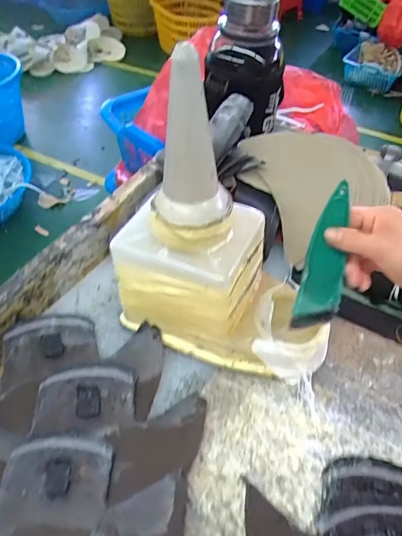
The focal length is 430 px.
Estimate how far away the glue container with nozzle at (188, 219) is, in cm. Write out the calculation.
Edges: (200, 69), (122, 309)
True size ~ 21.9 cm
Apparent size = sqrt((200 - 122)**2 + (309 - 69)**2) = 252 px
Distance from the camera = focal length * true size / apparent size = 430 * 21.9 / 252 = 37.4 cm
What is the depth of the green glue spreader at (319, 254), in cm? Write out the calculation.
Edges: (345, 180), (311, 325)
True size ~ 13.8 cm
Apparent size = sqrt((345 - 311)**2 + (325 - 180)**2) = 149 px
Distance from the camera = focal length * true size / apparent size = 430 * 13.8 / 149 = 39.8 cm
